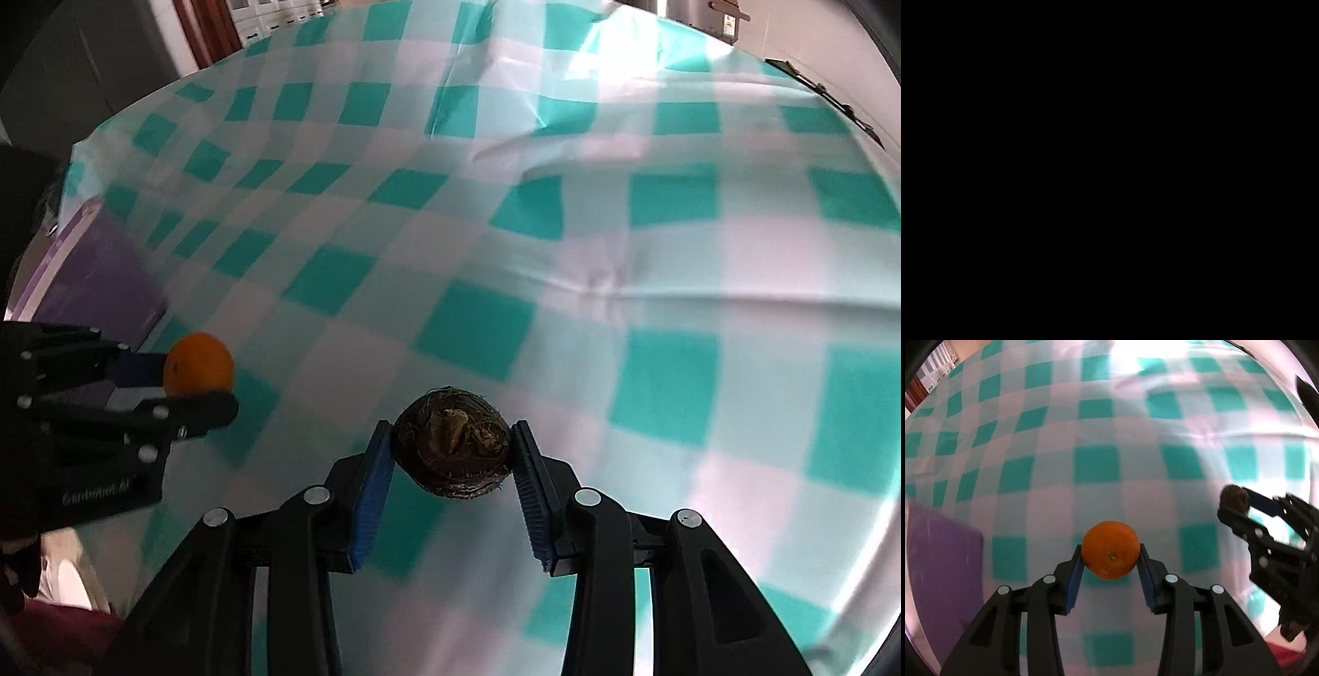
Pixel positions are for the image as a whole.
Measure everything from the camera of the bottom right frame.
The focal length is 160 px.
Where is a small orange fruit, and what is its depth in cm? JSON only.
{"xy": [1110, 550], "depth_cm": 9.6}
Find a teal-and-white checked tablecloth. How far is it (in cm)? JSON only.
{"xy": [1096, 469], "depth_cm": 24.7}
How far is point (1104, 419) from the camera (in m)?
0.272
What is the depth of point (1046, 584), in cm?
7.0
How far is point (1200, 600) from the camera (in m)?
0.061
